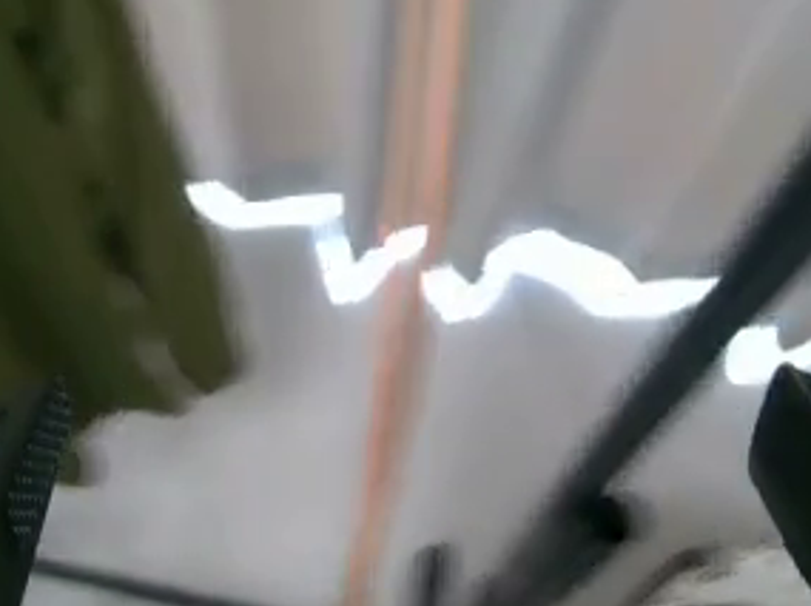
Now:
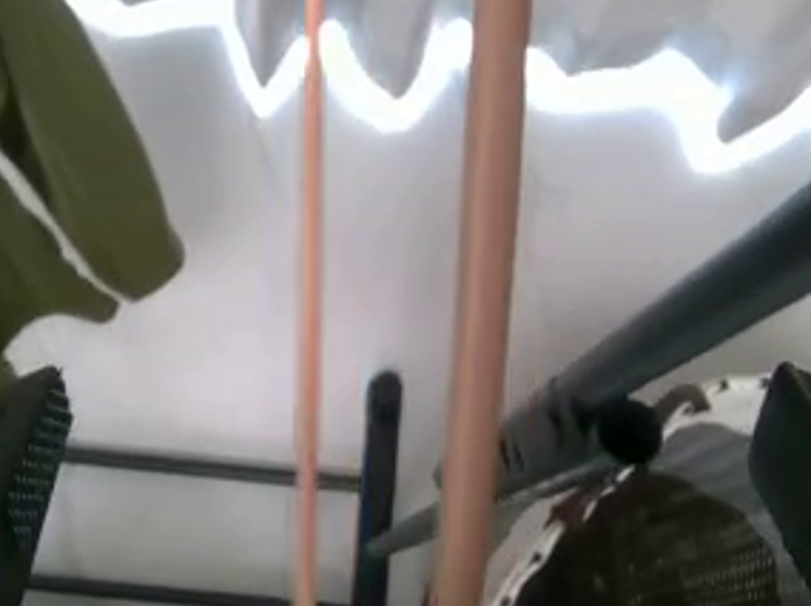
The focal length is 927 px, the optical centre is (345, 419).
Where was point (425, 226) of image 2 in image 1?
[485, 412]
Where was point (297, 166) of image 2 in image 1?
[372, 348]
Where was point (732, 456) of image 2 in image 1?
out of view
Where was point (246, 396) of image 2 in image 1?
[301, 551]
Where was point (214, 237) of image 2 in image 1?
[290, 403]
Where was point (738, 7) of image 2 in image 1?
hidden
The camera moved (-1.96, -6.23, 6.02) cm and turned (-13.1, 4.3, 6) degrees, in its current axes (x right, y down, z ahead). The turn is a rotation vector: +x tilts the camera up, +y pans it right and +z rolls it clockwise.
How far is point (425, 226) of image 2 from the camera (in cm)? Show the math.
In image 1: (485, 412)
Lens distortion: small
With the camera's turn undone = (485, 412) rotated by (13.1, -4.3, -6) degrees = (405, 186)
Disparity in y = 186 - 226 = -40 px
Pixels from centre = 186 - 419 = -233 px
Depth = (focal length × move down - pixels from centre × move ahead) / disparity = (927 × (-6.23) - (-233) × 6.02) / (-40) = (-5775.21 - (-1402.66)) / (-40) = -4372.55 / (-40) = 109.3 cm
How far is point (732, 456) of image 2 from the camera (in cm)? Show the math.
In image 1: out of view, so can't triangulate
Depth by eye ≈ 82.9 cm
